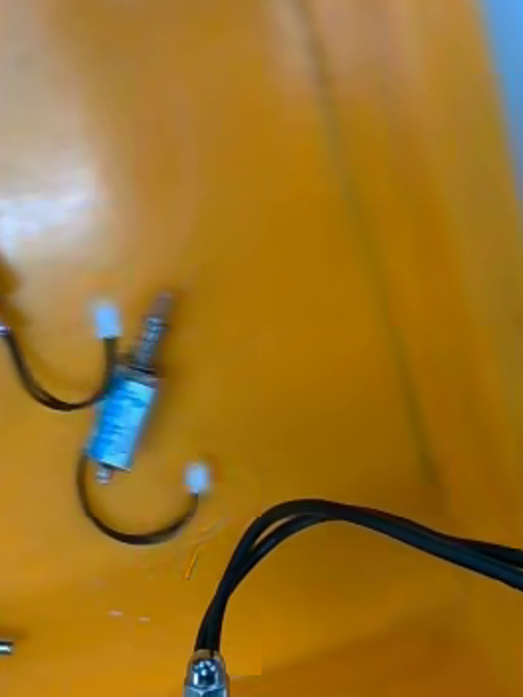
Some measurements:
Can you tell if the point at x=351, y=347 is closer to the camera than the point at x=498, y=208? Write 1 for yes and 0 for no. -> 0
Let me know whether the point at x=256, y=662 is farther from the camera than 60 centimetres. Write 1 for yes and 0 for no. -> 0
What distance is there between the point at x=351, y=347 and the point at x=292, y=208? Answer in centimeters. -> 4.4
I need to know if the point at x=371, y=404 is closer than 10 centimetres to the camera. Write 1 for yes and 0 for no. -> 0
what is distance of the point at x=292, y=208 to the camera
Answer in centimeters. -> 22.4
For this image, determine the depth of the point at x=302, y=230. Answer in centimeters. -> 22.5
I need to know if the point at x=32, y=292 is closer than 12 centimetres to the camera. Write 1 for yes and 0 for no. -> 0
